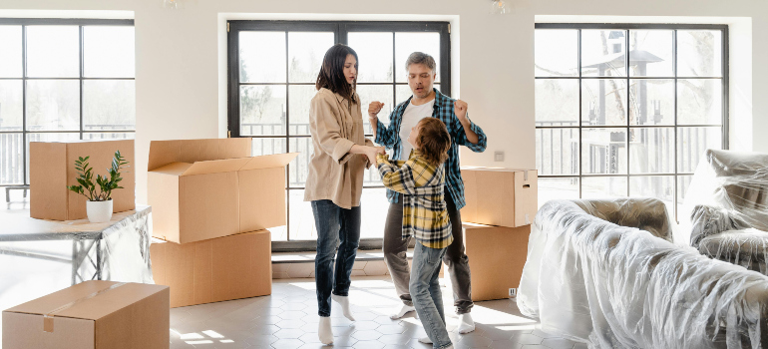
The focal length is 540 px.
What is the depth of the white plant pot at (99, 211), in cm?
201.8
